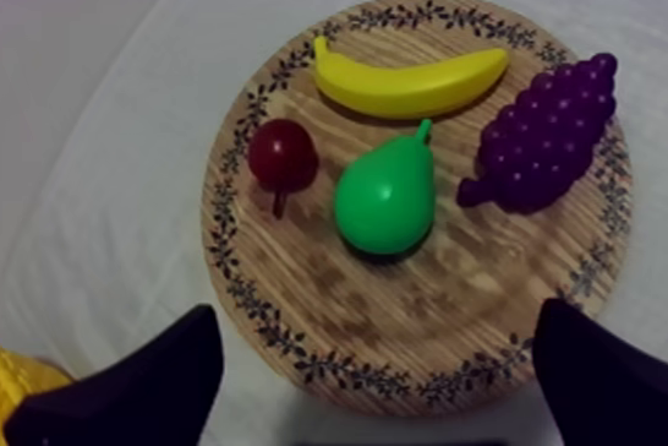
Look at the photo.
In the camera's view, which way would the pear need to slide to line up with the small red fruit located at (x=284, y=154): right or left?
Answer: Left.
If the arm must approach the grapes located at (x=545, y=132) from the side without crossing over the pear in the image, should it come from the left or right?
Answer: Right.
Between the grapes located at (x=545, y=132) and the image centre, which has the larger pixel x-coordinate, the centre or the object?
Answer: The object.
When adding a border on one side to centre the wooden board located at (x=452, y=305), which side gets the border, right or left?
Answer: Right.
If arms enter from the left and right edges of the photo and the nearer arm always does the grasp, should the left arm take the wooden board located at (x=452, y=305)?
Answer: No.
